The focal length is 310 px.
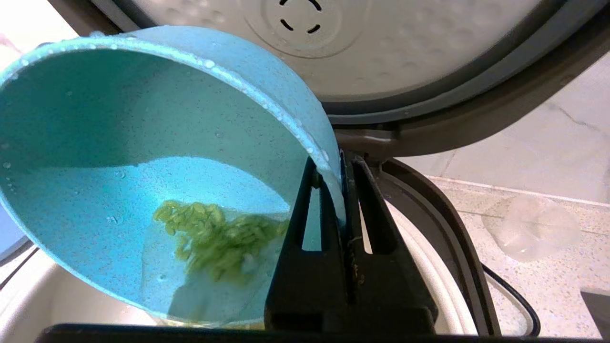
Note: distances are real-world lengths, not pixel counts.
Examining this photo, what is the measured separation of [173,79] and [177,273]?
10.4 cm

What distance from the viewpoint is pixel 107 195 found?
164 millimetres

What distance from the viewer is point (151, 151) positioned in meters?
0.169

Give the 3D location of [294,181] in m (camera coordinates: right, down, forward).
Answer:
(-0.007, 0.005, 0.170)

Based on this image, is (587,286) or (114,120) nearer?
(114,120)

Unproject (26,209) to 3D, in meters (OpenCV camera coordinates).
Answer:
(-0.124, 0.016, 0.134)

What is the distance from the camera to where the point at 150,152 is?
0.556 ft

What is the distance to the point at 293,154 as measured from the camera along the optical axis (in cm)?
16.2

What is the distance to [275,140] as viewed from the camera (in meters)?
0.161

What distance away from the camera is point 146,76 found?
13.7 cm

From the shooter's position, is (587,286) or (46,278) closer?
(46,278)

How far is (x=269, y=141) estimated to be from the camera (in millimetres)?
162

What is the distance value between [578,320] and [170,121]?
0.470 m

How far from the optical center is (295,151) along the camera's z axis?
0.526ft

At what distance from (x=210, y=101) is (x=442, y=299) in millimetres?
164

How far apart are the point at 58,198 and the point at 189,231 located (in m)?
0.065

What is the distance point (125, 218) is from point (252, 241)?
0.235 ft

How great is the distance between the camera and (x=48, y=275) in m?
0.165

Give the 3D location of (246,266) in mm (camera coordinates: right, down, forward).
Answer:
(-34, 53, 174)

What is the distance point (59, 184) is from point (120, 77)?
0.204 ft
